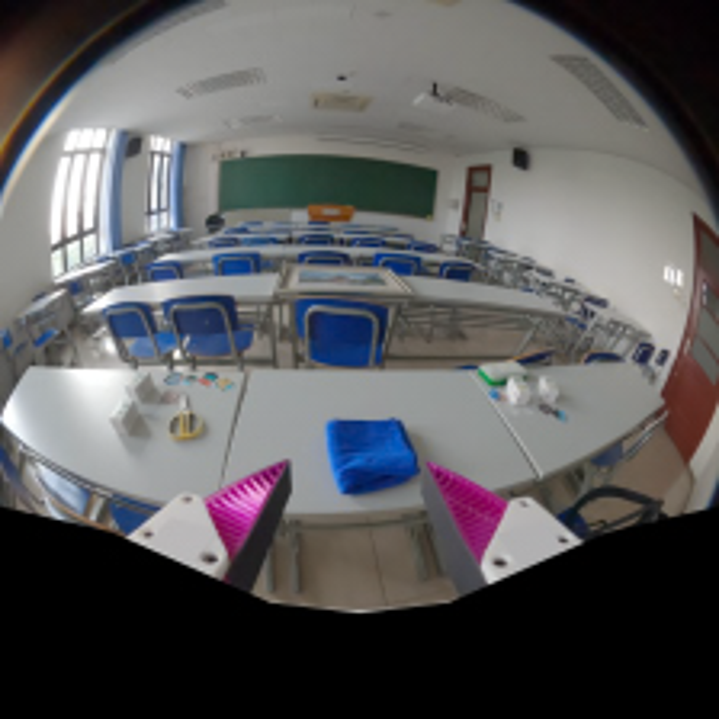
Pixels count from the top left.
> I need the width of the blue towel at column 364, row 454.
0.14 metres
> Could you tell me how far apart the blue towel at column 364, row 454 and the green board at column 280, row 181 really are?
7.11 metres
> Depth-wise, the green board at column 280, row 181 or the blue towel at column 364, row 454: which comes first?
The blue towel
